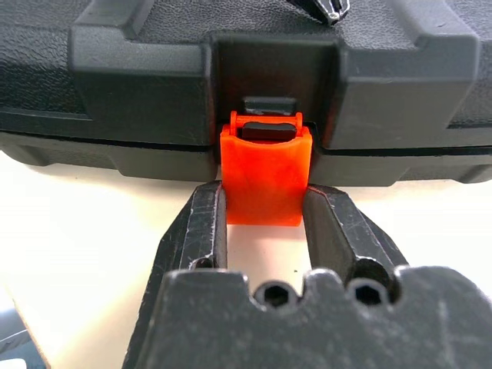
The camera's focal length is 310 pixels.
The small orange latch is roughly 2.7cm across.
